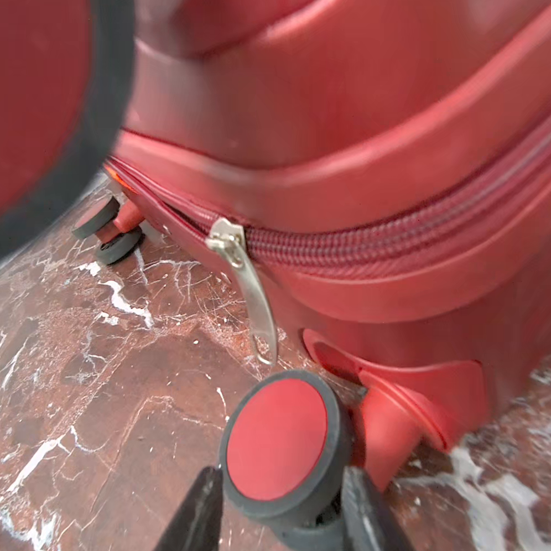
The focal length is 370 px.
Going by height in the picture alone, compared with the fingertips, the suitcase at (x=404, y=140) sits higher.
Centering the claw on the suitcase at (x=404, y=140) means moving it 2.2 cm to the right and 7.7 cm up.
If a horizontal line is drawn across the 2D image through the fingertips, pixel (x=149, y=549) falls below it.
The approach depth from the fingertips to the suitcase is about 0.7 cm.
